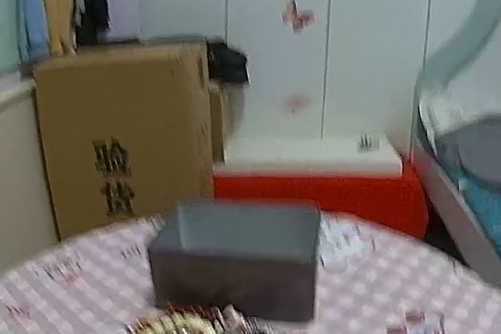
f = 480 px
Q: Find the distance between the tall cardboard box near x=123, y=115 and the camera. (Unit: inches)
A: 46 in
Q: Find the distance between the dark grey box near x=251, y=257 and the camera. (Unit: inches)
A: 15 in
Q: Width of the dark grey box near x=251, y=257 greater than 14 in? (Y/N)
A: N
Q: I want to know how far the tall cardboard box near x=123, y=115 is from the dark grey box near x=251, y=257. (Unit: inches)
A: 37 in
